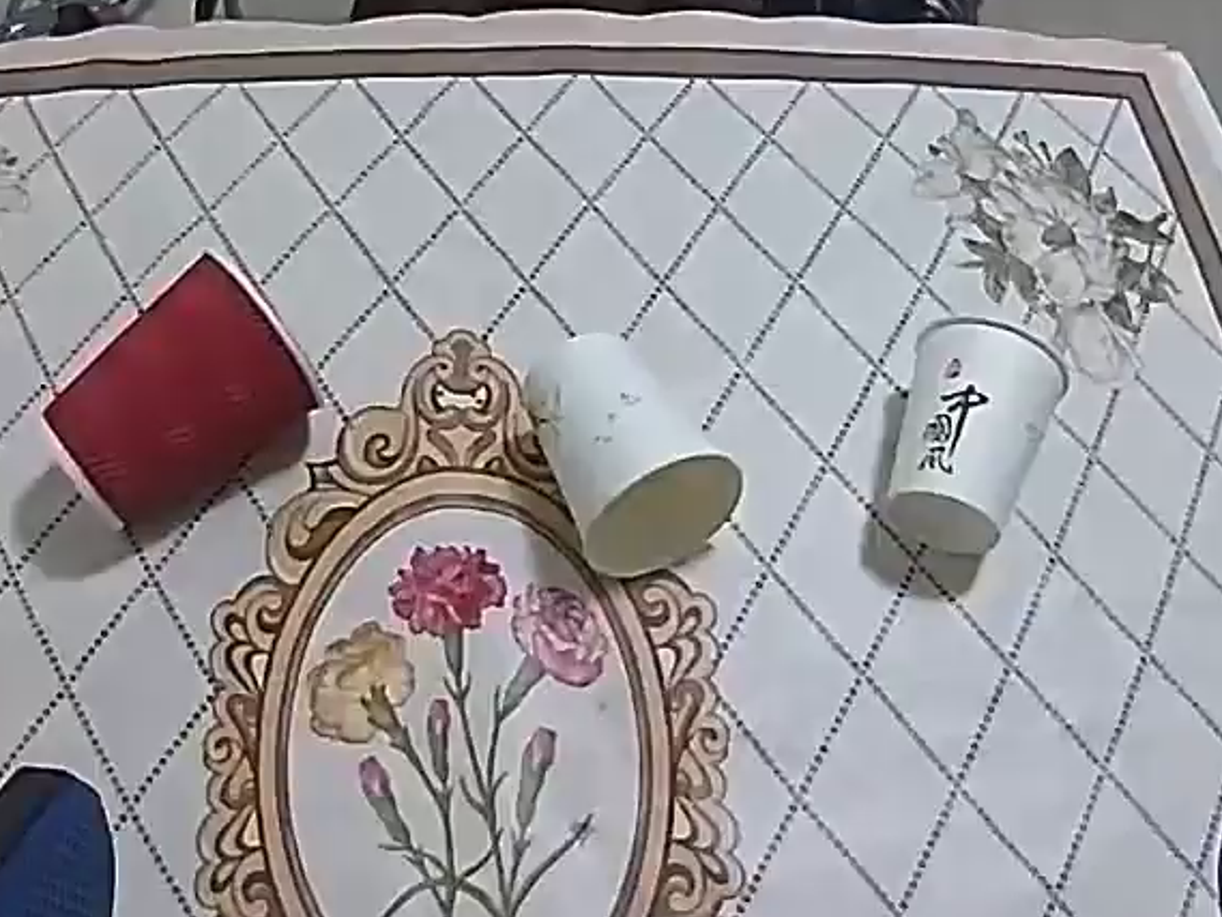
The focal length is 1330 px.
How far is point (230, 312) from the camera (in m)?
0.534
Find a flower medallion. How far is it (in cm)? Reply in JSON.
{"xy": [475, 769], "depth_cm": 51.5}
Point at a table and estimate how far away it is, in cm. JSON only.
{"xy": [894, 233], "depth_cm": 70.3}
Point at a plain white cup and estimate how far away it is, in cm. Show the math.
Pixel: (630, 452)
Opposite edges: (535, 366), (698, 554)
Size in pixels = √((698 - 535)² + (554 - 366)²) = 249 px
Physical size ≈ 10.7 cm
Depth = focal length × physical size / size in pixels = 1330 × 10.7 / 249 = 57.2 cm
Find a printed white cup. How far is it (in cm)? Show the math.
Pixel: (969, 437)
Opposite edges: (928, 566), (1003, 322)
Size in pixels = √((1003 - 928)² + (566 - 322)²) = 255 px
Physical size ≈ 11.5 cm
Depth = focal length × physical size / size in pixels = 1330 × 11.5 / 255 = 60.0 cm
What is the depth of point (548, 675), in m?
0.541
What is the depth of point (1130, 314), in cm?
68.4
